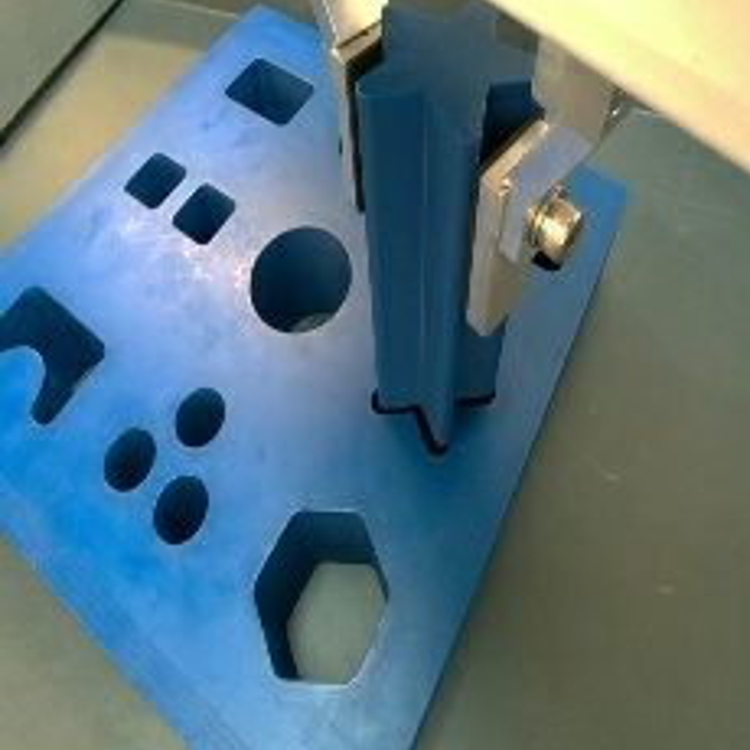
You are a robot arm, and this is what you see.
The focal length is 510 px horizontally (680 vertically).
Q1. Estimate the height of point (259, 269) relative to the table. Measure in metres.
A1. 0.046

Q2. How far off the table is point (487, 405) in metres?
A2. 0.050

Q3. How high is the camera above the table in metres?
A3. 0.223

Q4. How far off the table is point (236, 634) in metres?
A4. 0.050

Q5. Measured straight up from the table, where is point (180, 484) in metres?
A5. 0.047

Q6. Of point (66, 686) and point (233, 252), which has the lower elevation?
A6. point (66, 686)

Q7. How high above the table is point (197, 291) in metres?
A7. 0.050

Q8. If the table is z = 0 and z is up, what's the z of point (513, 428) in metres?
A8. 0.049

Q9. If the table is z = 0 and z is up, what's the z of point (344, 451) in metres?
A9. 0.050

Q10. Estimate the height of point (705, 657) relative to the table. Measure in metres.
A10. 0.000

